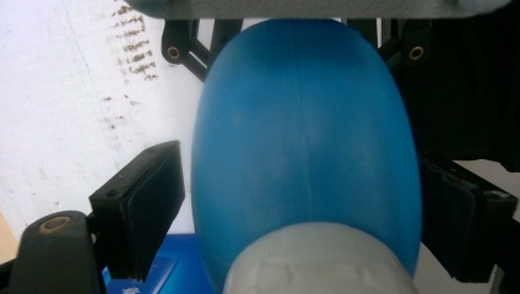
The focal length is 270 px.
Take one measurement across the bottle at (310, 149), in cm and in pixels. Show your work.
Real size ≈ 5.7 cm
Opposite edges: (193, 160), (412, 141)
Size in the image = √((412 − 193)² + (160 − 141)²) = 220 px
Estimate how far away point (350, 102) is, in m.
0.06
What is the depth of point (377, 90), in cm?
6.6
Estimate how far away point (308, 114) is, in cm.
6.3
